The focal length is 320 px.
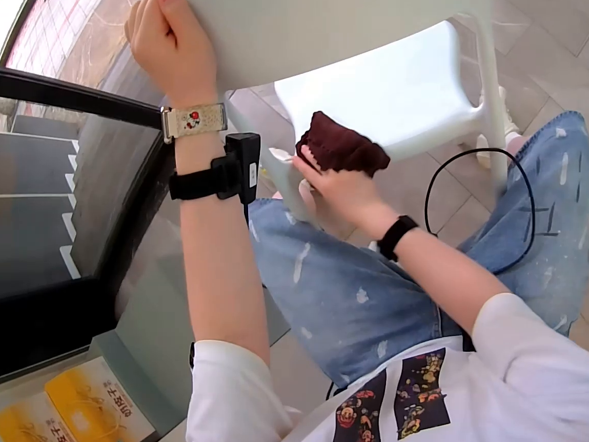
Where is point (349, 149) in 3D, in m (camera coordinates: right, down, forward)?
(0.073, -0.096, 0.415)

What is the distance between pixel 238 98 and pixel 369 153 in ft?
2.825

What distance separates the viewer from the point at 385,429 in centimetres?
23.8

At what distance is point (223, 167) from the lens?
0.255 m

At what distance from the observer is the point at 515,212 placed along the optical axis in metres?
0.396

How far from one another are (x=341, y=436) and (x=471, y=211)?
0.851m

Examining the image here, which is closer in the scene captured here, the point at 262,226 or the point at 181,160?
the point at 181,160

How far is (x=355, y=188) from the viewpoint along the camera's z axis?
422 mm

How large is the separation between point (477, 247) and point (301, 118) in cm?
36.2

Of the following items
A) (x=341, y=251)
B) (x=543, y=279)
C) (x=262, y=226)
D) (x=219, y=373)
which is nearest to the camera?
(x=219, y=373)

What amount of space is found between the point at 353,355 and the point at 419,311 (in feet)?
0.406

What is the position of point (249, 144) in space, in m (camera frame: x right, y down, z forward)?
(-0.045, -0.074, 0.300)

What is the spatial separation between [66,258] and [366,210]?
230.8 cm

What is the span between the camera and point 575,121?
0.374m

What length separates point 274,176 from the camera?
47.6cm

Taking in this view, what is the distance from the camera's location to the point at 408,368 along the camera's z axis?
285mm

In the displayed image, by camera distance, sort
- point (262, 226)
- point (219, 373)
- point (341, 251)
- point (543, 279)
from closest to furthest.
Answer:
point (219, 373)
point (543, 279)
point (341, 251)
point (262, 226)

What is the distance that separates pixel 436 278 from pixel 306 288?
0.743 ft

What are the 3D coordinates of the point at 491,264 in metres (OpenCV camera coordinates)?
(0.283, 0.065, 0.390)

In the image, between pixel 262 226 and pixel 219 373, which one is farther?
pixel 262 226

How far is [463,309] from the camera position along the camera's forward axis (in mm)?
313

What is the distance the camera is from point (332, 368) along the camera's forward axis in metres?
0.486
